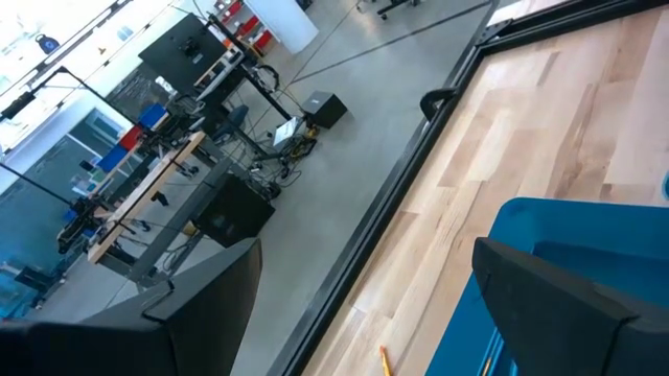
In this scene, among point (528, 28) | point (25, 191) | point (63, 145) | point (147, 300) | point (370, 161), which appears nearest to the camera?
point (147, 300)

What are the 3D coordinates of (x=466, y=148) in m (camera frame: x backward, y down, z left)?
(-0.555, -0.070, -0.212)

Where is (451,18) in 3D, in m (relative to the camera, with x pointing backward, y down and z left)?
(-3.234, -1.663, -1.090)

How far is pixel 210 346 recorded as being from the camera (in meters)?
0.074

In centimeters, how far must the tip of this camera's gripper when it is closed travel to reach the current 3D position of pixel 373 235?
44.9

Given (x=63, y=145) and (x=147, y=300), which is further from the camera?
(x=63, y=145)

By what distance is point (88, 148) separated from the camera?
168.65 inches

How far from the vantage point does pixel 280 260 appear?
244.0 centimetres

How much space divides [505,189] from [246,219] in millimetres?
2584

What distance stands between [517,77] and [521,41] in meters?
0.104

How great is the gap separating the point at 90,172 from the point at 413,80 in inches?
163.91

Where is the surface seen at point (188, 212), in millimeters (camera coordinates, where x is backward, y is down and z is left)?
(-2750, 174, 1212)

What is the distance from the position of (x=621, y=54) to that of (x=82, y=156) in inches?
207.82

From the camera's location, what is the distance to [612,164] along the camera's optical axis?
382 millimetres

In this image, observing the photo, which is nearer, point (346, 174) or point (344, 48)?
point (346, 174)

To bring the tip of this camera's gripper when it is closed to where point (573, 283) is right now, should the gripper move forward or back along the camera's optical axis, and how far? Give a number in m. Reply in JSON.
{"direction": "back", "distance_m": 0.037}

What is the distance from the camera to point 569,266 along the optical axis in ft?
1.124

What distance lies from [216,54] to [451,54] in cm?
206.1

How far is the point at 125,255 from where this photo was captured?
2972 mm

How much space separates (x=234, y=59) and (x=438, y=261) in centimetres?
329.6

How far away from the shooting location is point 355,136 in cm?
294.5

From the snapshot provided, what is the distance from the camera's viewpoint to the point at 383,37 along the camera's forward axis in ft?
13.367

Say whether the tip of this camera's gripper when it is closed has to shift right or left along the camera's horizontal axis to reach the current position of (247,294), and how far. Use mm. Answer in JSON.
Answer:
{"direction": "left", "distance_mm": 35}

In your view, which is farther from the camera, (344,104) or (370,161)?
(344,104)

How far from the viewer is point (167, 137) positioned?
10.639 feet

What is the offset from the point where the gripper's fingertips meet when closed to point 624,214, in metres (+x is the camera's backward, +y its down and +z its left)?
(-0.177, 0.001, -0.235)

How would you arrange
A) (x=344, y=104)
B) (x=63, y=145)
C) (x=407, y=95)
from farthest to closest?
(x=63, y=145) > (x=344, y=104) > (x=407, y=95)
